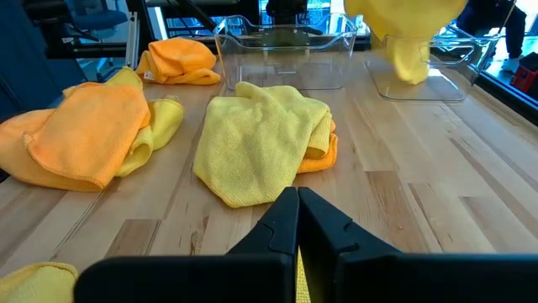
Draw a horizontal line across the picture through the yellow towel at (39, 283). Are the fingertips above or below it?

In the picture, the fingertips are above the yellow towel at (39, 283).

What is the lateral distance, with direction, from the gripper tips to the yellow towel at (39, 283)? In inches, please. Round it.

From here, 7 inches to the left.

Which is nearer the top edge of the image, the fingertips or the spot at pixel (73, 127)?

The spot at pixel (73, 127) is closer to the top edge than the fingertips.

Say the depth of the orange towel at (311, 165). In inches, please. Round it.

About 13 inches from the camera.

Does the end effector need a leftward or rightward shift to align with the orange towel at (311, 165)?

Right, no doubt.

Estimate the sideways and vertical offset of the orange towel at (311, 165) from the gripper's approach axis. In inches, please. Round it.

To line the gripper up with the orange towel at (311, 165) in its own frame, it should move 1 inch to the right and 3 inches down.

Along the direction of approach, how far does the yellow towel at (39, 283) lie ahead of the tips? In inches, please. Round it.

Estimated 2 inches.

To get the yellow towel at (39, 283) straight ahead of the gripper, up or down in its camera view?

Shift down, then it points at the yellow towel at (39, 283).

